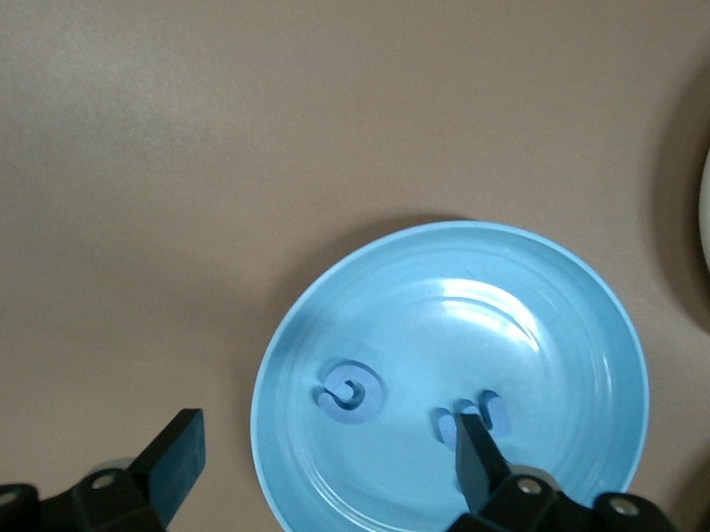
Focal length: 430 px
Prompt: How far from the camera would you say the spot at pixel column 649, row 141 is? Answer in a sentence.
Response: The spot at pixel column 649, row 141 appears at a camera distance of 22.6 centimeters.

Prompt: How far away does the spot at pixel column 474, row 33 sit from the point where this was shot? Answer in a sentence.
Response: In this image, the depth of the spot at pixel column 474, row 33 is roughly 21.1 centimeters.

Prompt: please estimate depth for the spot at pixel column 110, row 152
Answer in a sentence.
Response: The estimated depth of the spot at pixel column 110, row 152 from the camera is 20.5 centimeters.

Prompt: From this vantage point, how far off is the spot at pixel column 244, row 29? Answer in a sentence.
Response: The range from the camera to the spot at pixel column 244, row 29 is 20.3 centimeters.

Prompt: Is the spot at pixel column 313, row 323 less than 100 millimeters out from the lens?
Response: No.

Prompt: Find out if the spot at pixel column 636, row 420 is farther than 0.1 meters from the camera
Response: Yes.

